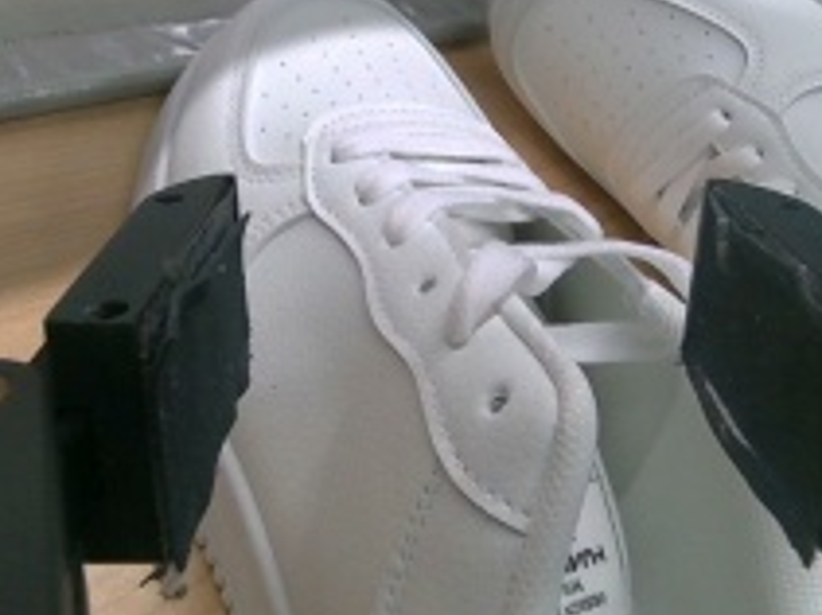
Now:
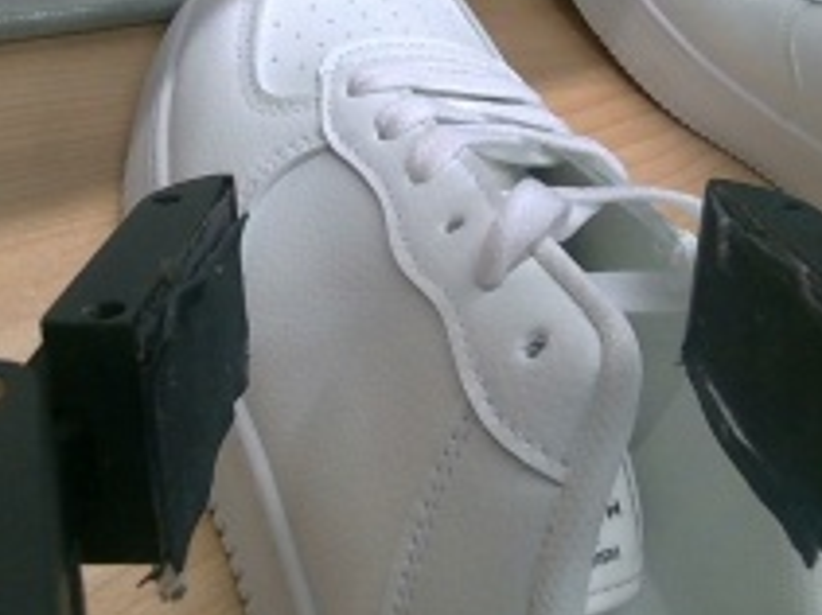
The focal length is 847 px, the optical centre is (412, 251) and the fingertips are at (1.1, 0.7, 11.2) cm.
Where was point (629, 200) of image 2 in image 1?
[600, 254]
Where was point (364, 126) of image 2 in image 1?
[345, 192]
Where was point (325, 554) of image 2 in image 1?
[313, 607]
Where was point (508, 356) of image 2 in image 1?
[473, 411]
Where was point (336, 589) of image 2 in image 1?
out of view
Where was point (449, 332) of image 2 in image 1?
[421, 390]
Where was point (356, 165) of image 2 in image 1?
[337, 230]
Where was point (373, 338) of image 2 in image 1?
[353, 396]
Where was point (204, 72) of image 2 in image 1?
[197, 142]
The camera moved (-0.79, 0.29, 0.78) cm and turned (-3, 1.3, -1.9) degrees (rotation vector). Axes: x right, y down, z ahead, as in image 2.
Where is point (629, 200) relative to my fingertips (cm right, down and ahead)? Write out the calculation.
In image 1: (600, 254)
Lens distortion: small
Corrected for the turn = (600, 254) rotated by (3, -1.3, 1.9) degrees = (581, 216)
Shift in x = 581 - 629 = -48 px
Pixels from centre = 581 - 412 = 169 px
Depth = (focal length * move right - pixels from centre * move ahead) / shift = (847 * (-0.79) - 169 * 0.78) / (-48) = (-669.13 - 131.82) / (-48) = -800.95 / (-48) = 16.7 cm
Right of the camera = (x - centre x) * depth / focal length = (629 - 412) * 16.7 / 847 = 4.3 cm
Down from the camera = (y - centre y) * depth / focal length = (200 - 251) * 16.7 / 847 = -1.0 cm
From the fingertips = (right, down, depth) - fingertips = (4.3, -1.0, 16.7) - (1.1, 0.7, 11.2) = (3.2, -1.7, 5.5) cm
Between the fingers? no
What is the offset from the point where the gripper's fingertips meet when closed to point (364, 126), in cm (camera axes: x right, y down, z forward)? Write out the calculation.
In image 1: (345, 192)
Lens distortion: small
Corrected for the turn = (345, 192) rotated by (3, -1.3, 1.9) degrees = (328, 145)
Shift in x = 328 - 364 = -36 px
Pixels from centre = 328 - 412 = -84 px
Depth = (focal length * move right - pixels from centre * move ahead) / shift = (847 * (-0.79) - (-84) * 0.78) / (-36) = (-669.13 - (-65.52)) / (-36) = -603.61 / (-36) = 16.8 cm
Right of the camera = (x - centre x) * depth / focal length = (364 - 412) * 16.8 / 847 = -1.0 cm
Down from the camera = (y - centre y) * depth / focal length = (126 - 251) * 16.8 / 847 = -2.5 cm
From the fingertips = (right, down, depth) - fingertips = (-1.0, -2.5, 16.8) - (1.1, 0.7, 11.2) = (-2.1, -3.2, 5.6) cm
Between the fingers? no
